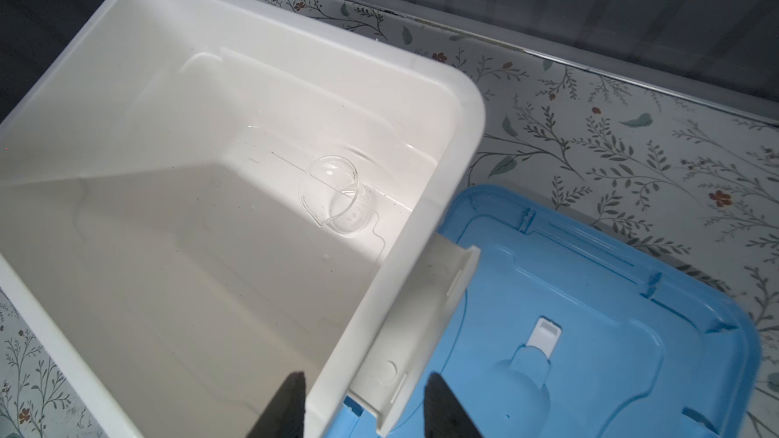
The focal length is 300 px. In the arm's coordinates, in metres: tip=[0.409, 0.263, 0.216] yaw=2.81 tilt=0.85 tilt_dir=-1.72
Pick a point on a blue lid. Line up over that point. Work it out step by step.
Blue lid: at (625, 414)
Where the gripper would land: (386, 370)
Error right in the picture ~ 0.168 m
Error up in the picture ~ -0.039 m
Picture right, in the arm's axes = (cos(yaw), sin(yaw)) = (cos(2.81), sin(2.81)) = (-0.946, 0.326)
Picture up, in the arm's axes = (-sin(yaw), cos(yaw)) = (-0.326, -0.946)
Move = error right * picture right + error up * picture up = 0.168 * (-0.946, 0.326) + (-0.039) * (-0.326, -0.946) = (-0.146, 0.092) m
New position = tip + move = (0.409, 0.263) + (-0.146, 0.092) = (0.263, 0.355) m
Length of the move = sqrt((-0.146)**2 + 0.092**2) = 0.173 m
Lined up to begin with (within 0.02 m)? 0.173 >= 0.02, so no
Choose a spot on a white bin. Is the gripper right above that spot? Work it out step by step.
White bin: at (137, 223)
Where the gripper would land: (386, 370)
Error right in the picture ~ -0.285 m
Error up in the picture ~ 0.129 m
Picture right, in the arm's axes = (cos(yaw), sin(yaw)) = (cos(2.81), sin(2.81)) = (-0.946, 0.326)
Picture up, in the arm's axes = (-sin(yaw), cos(yaw)) = (-0.326, -0.946)
Move = error right * picture right + error up * picture up = -0.285 * (-0.946, 0.326) + 0.129 * (-0.326, -0.946) = (0.228, -0.215) m
New position = tip + move = (0.409, 0.263) + (0.228, -0.215) = (0.637, 0.048) m
Length of the move = sqrt(0.228**2 + (-0.215)**2) = 0.313 m
Lined up (within 0.02 m)? 0.313 >= 0.02, so no
